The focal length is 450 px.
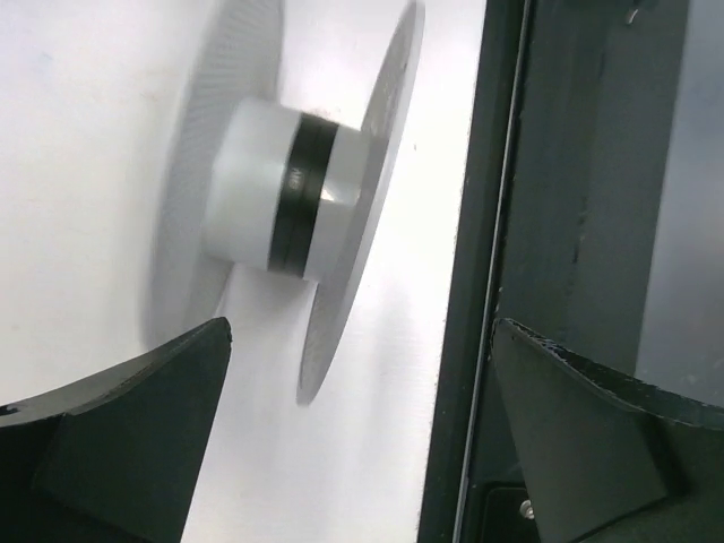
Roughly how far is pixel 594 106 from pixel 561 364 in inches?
12.70

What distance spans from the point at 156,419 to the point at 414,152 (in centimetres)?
27.9

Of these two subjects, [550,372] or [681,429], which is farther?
[550,372]

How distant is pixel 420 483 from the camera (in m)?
0.346

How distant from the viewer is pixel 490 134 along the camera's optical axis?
13.44 inches

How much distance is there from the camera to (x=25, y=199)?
0.297 metres

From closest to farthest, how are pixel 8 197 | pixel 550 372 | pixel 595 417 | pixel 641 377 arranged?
pixel 595 417 < pixel 550 372 < pixel 8 197 < pixel 641 377

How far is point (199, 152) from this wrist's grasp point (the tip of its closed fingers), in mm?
87

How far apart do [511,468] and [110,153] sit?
0.382 meters

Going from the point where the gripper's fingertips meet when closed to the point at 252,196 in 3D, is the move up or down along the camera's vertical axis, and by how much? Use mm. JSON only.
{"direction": "up", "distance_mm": 51}

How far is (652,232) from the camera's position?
359mm

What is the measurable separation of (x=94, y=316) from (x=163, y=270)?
19.5 centimetres

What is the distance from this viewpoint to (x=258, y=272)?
1.051ft

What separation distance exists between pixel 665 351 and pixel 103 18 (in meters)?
0.498

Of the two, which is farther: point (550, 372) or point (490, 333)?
point (490, 333)

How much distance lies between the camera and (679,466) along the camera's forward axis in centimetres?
6.1

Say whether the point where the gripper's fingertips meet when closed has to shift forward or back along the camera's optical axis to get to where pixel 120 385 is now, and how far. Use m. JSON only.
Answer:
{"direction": "back", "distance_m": 0.061}

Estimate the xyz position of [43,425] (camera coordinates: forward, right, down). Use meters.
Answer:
(0.064, -0.047, 0.021)

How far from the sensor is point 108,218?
0.305 meters

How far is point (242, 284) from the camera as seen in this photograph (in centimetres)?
31.9

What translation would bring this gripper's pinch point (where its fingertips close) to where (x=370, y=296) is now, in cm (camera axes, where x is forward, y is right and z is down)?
(18.3, 0.6, -0.3)

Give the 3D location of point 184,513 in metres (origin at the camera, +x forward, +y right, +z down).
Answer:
(0.115, -0.047, 0.061)

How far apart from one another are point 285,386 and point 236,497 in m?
0.090

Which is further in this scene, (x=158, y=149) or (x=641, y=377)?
(x=641, y=377)

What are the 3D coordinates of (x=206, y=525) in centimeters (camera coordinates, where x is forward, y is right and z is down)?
(32.4, -11.7, 18.2)

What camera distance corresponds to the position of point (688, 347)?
373 millimetres

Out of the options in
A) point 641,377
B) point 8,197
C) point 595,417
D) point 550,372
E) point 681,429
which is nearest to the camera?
point 681,429
